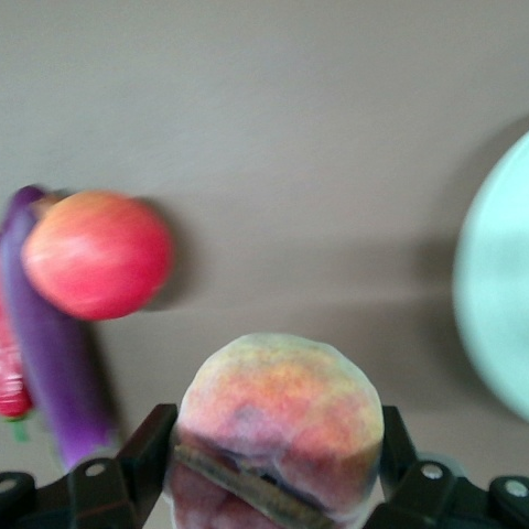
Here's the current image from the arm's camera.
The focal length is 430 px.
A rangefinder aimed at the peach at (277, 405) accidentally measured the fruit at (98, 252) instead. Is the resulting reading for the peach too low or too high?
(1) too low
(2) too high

2

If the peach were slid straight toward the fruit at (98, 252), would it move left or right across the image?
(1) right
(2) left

2

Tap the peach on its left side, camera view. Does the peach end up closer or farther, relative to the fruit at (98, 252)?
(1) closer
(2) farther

2

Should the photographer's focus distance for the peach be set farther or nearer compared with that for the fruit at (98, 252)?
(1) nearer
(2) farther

1

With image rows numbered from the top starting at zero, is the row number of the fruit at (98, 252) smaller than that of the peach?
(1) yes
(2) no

1

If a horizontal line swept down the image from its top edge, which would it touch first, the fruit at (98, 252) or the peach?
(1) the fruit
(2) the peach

1

